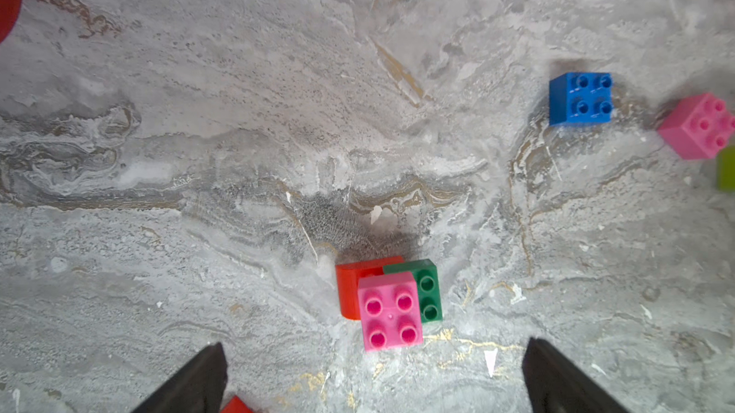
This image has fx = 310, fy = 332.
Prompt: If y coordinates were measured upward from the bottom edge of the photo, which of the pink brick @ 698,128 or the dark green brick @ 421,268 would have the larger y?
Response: the pink brick

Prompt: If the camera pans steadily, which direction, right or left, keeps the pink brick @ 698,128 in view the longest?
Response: right

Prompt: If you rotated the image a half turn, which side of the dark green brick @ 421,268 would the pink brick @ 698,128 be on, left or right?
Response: left

